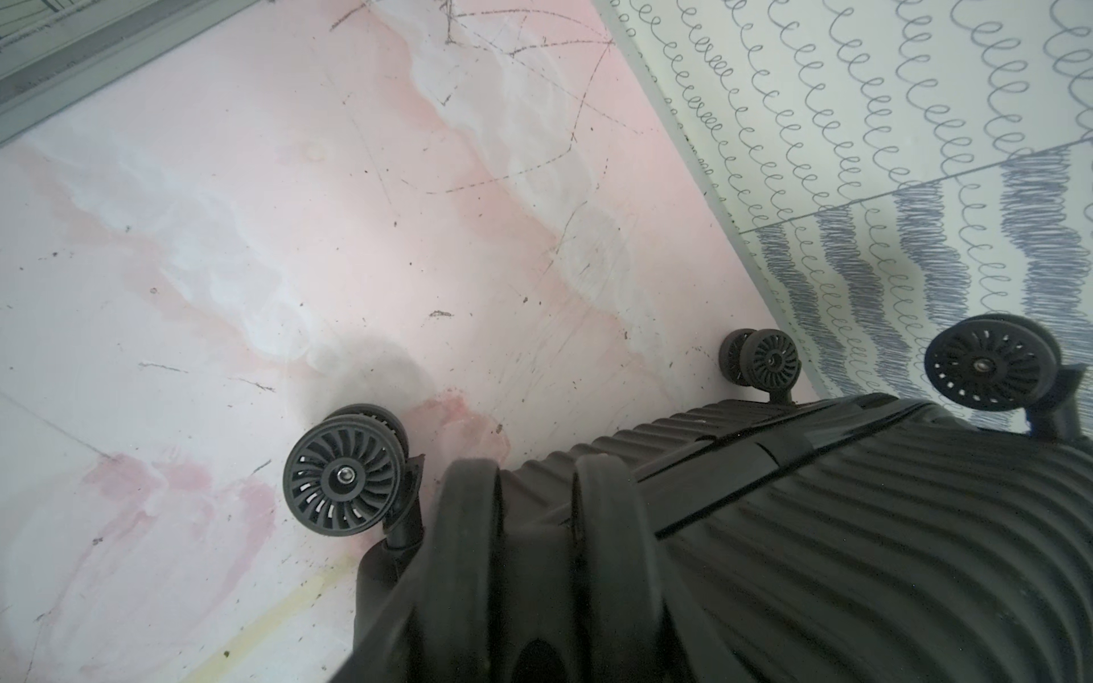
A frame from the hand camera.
Quick one: depth of the round black wheel at (343, 468)? Give it in centimeters.
Answer:
Roughly 17.4 cm from the viewpoint.
The round black wheel at (343, 468) width? Give it in centimeters.
Answer:
About 4.9 cm across.
